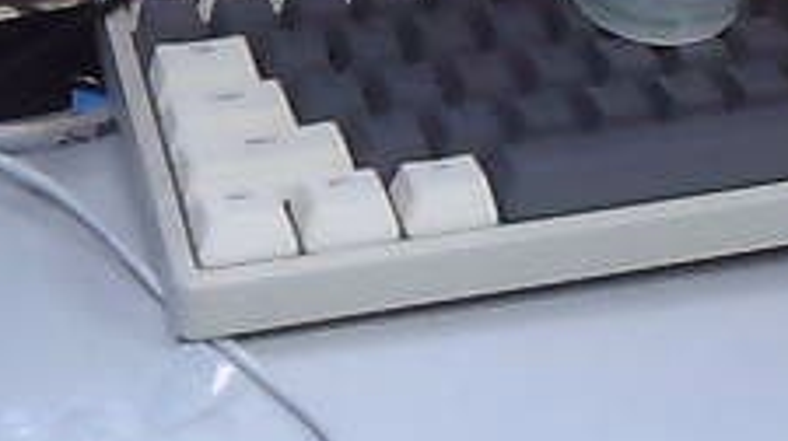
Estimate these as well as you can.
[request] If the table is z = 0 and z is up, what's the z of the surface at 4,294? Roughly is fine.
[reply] Its height is 0 in.
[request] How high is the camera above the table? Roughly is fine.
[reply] The camera is at 8 in.
